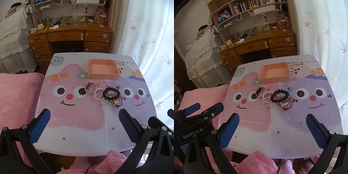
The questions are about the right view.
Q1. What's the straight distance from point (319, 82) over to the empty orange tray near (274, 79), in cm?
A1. roughly 26 centimeters

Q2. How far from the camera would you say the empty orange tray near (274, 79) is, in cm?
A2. roughly 45 centimeters

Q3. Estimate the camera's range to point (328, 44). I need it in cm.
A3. roughly 30 centimeters

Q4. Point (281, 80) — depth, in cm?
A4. roughly 45 centimeters

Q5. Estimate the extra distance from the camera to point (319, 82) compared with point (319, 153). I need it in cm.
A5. roughly 19 centimeters

